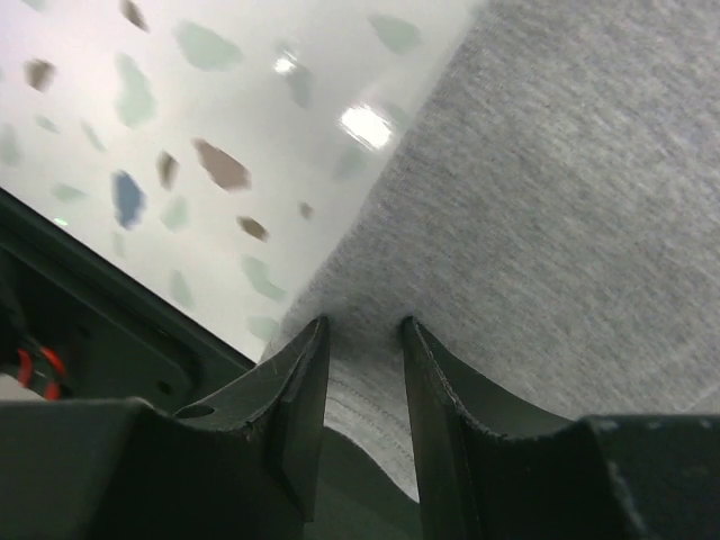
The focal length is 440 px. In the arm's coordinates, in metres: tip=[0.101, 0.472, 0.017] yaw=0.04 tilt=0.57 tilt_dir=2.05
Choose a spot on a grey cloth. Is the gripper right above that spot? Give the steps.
Grey cloth: pixel (541, 218)
Going straight down, the gripper lands at: (366, 328)
Error right in the image ≈ 0.052 m
Error up in the image ≈ 0.041 m
Image right, in the arm's axes = (cos(yaw), sin(yaw)) = (cos(0.04), sin(0.04)) = (0.999, 0.040)
Image up, in the arm's axes = (-sin(yaw), cos(yaw)) = (-0.040, 0.999)
Move = error right × image right + error up × image up = 0.052 × (0.999, 0.040) + 0.041 × (-0.040, 0.999) = (0.050, 0.043) m
Goal = tip + move = (0.101, 0.472) + (0.050, 0.043) = (0.151, 0.515) m
Distance to move = √(0.050² + 0.043²) = 0.066 m
Lined up (within 0.02 m)? 0.066 ≥ 0.02, so no
